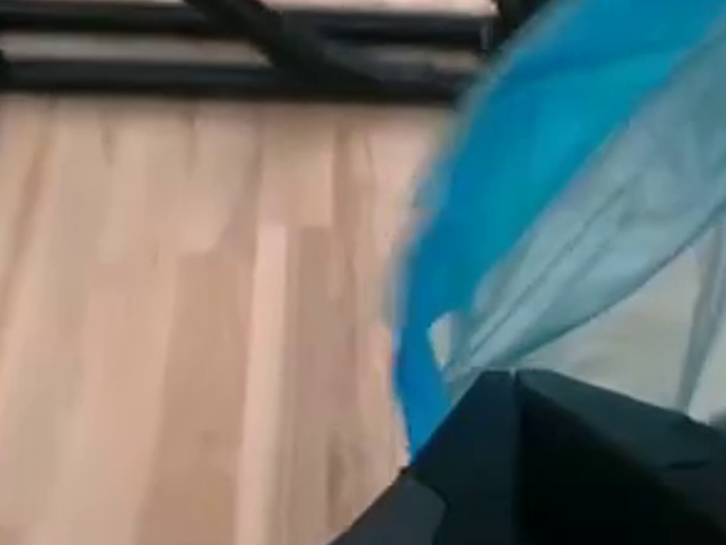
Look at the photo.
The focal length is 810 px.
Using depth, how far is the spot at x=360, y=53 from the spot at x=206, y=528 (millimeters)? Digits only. 315
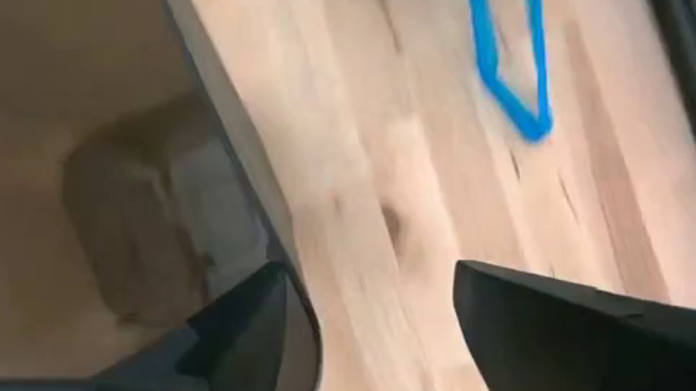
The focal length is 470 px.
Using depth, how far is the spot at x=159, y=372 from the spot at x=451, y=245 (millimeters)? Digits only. 296
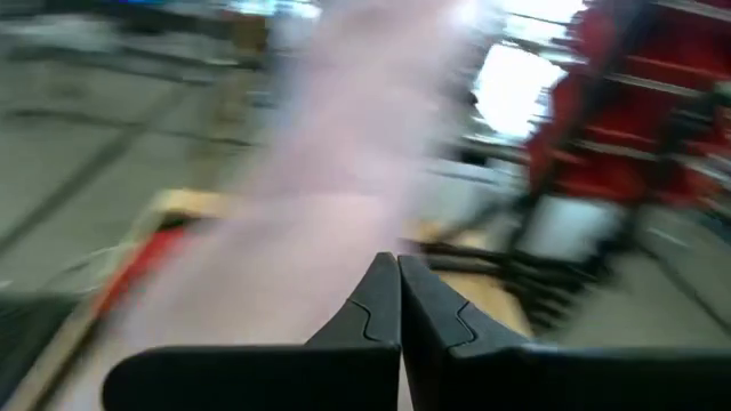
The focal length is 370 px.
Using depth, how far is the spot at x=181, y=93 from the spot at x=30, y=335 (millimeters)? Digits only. 3124
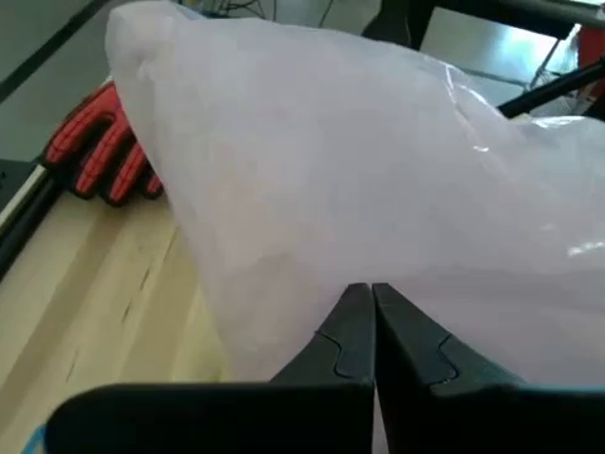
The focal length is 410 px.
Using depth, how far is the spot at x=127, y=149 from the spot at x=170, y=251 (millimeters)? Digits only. 128
